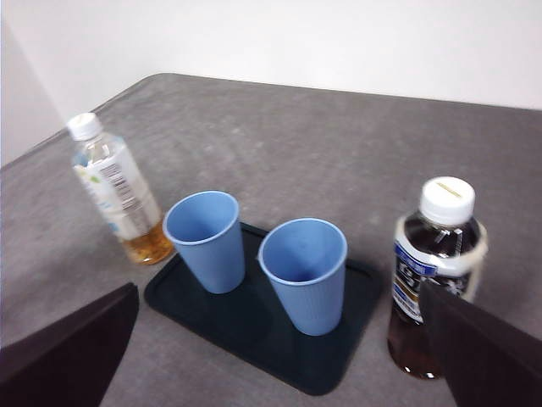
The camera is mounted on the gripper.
In the gripper's frame of reference, is the dark tray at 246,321 up or down from the jaws' axis, and how much (cm)?
=> 21.0 cm down
How far left or right should I steer the arm to line up with the dark tray (cm)?
=> 3.6 cm left
How much more forward travel do the fingers need to be level with the dark tray (cm)?
=> 24.9 cm
What's the straight-line gap from fingertip to the bottle at 106,169 (cm)?
=> 35.2 cm
